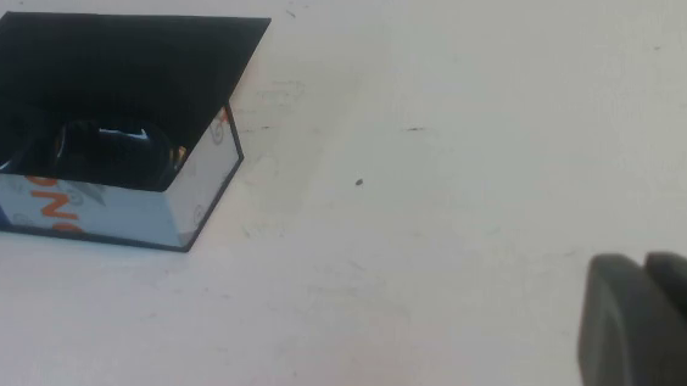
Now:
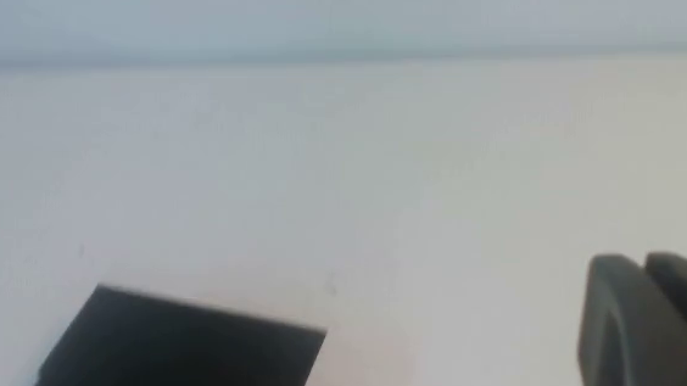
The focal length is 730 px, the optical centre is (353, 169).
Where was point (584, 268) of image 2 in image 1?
out of view
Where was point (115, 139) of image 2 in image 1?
out of view
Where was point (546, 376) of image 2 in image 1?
[528, 65]
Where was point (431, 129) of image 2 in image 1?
out of view
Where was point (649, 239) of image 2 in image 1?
out of view
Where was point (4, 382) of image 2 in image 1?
out of view
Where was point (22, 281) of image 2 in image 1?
out of view
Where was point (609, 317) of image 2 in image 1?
on the gripper
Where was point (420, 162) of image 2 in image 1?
out of view
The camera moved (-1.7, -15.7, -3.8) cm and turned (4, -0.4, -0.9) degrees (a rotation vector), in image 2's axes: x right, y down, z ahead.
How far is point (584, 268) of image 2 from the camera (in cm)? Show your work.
In image 1: out of view, so can't triangulate
Depth by eye ≈ 52.7 cm
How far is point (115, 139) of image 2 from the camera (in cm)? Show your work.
In image 1: out of view, so can't triangulate
Depth by eye ≈ 71.6 cm
